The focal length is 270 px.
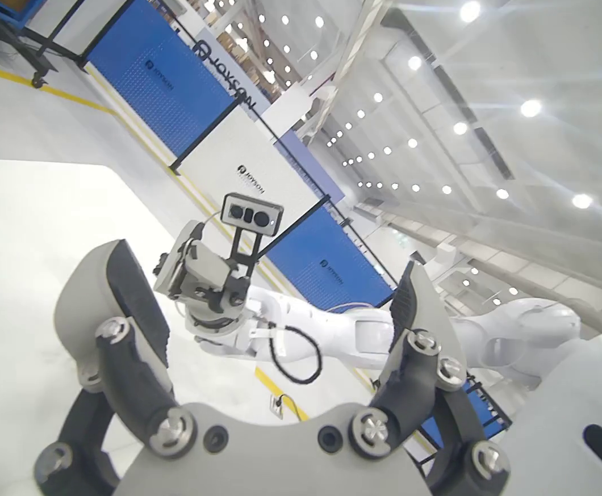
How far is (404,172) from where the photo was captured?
7.020 metres

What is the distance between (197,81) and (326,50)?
4194 mm

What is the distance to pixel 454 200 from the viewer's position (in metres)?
6.521

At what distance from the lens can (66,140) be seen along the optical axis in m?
1.629

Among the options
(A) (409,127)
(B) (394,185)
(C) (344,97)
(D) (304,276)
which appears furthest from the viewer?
(B) (394,185)

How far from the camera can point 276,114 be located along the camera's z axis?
18.385 feet

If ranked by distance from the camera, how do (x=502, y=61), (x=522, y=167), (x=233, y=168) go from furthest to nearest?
(x=522, y=167) → (x=502, y=61) → (x=233, y=168)

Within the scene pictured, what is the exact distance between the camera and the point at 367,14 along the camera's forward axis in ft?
14.263

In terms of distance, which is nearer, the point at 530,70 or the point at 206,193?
the point at 206,193

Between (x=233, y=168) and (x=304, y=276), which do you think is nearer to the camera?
(x=233, y=168)

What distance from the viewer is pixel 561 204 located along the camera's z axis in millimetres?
4657

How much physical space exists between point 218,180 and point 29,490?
3.102m

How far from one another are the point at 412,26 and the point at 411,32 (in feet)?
0.382

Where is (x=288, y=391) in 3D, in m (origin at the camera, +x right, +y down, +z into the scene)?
(-0.091, 1.096, 2.034)

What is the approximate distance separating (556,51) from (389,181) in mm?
4239

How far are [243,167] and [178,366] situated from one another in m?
2.843

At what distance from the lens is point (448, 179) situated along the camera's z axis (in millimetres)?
6255

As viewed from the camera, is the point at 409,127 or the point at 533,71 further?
the point at 409,127

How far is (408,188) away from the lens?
7.198m

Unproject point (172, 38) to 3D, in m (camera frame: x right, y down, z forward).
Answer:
(-1.293, -2.120, 2.581)

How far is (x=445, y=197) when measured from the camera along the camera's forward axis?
6641 millimetres

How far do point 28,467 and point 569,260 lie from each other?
711.0 centimetres

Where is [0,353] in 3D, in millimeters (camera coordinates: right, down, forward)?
(-294, 103, 224)
